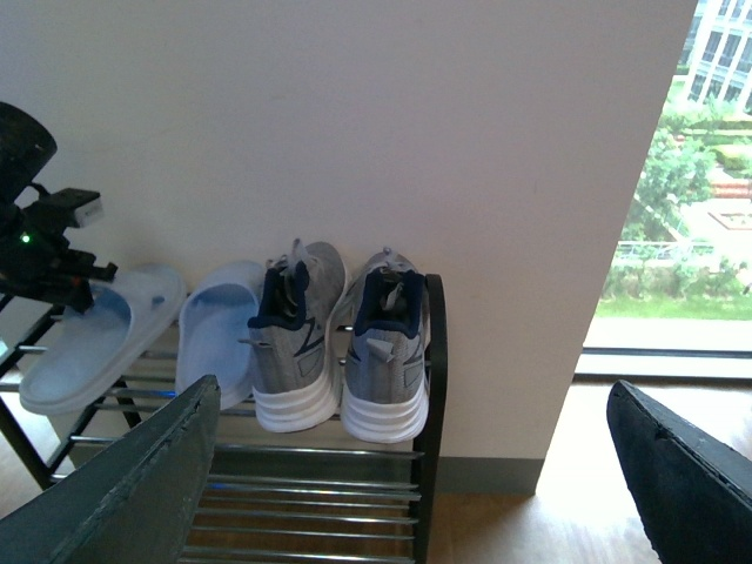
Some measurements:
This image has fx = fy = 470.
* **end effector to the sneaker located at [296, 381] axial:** 26.2 centimetres
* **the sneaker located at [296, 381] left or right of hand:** left
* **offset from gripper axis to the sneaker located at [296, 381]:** left: 8.4 centimetres / down: 22.8 centimetres
